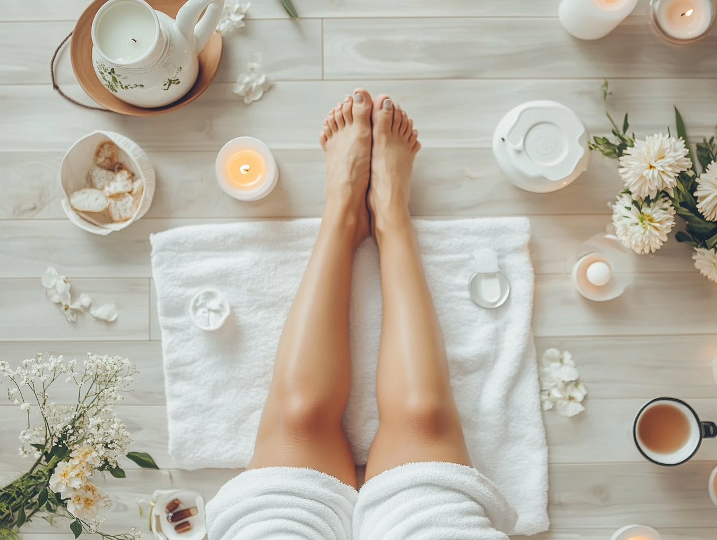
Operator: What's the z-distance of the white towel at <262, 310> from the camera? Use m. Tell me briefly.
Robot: Measured from the camera, the white towel at <262, 310> is 1.05 metres away.
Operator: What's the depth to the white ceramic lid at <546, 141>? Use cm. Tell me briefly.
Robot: The camera sees the white ceramic lid at <546, 141> at a depth of 101 centimetres.
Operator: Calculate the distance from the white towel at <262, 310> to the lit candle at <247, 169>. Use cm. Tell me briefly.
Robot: The distance from the white towel at <262, 310> to the lit candle at <247, 169> is 20 centimetres.
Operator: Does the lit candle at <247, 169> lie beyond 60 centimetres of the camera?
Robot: yes
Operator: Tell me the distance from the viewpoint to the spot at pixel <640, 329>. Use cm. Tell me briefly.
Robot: The estimated depth of the spot at pixel <640, 329> from the camera is 106 centimetres.
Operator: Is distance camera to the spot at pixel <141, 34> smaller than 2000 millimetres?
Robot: yes
